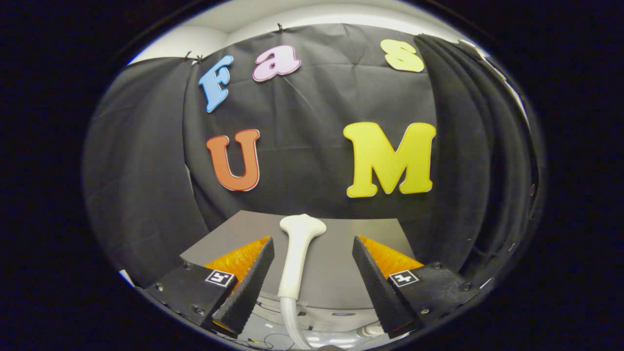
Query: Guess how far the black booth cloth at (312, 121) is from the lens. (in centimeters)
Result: 54.3 cm.
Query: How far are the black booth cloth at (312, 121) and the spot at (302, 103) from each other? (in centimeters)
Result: 9.3 cm.
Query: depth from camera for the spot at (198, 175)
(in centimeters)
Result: 64.5 cm.
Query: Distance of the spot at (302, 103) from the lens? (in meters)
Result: 0.528 m.
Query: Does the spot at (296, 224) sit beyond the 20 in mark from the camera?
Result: No.
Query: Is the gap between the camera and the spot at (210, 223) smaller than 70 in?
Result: Yes.
